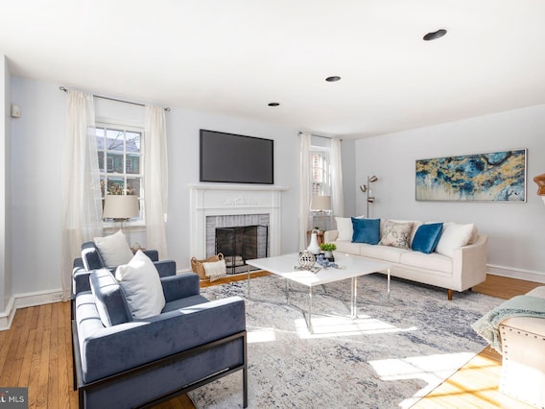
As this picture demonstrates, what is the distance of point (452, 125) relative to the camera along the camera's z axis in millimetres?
5221

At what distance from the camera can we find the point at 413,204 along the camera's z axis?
5822 millimetres

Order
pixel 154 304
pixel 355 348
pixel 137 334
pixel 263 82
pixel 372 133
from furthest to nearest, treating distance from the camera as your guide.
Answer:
pixel 372 133, pixel 263 82, pixel 355 348, pixel 154 304, pixel 137 334

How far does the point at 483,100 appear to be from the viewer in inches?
160

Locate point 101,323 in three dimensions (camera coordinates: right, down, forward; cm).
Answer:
(-90, 62, 156)

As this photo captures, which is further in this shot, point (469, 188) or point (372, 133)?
point (372, 133)

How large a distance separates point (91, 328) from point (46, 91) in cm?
326

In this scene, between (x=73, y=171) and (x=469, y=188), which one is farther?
(x=469, y=188)

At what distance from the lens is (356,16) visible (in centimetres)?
222

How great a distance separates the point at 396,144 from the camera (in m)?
6.06

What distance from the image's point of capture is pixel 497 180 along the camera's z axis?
4.71 metres

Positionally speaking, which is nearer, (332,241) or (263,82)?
(263,82)

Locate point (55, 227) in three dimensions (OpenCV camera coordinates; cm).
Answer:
(-257, 27, 350)

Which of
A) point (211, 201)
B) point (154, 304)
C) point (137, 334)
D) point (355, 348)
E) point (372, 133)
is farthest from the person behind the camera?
point (372, 133)

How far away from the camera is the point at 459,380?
2054 millimetres

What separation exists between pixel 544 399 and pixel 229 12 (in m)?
3.17

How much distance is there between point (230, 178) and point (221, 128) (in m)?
0.83

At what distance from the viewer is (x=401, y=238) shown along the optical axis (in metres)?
4.38

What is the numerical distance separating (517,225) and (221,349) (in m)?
4.93

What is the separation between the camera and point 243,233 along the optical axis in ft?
17.2

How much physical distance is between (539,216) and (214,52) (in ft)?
16.1

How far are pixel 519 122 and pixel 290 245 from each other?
13.4 ft

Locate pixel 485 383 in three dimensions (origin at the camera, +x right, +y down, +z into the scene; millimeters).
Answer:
(1426, 1202, 2029)
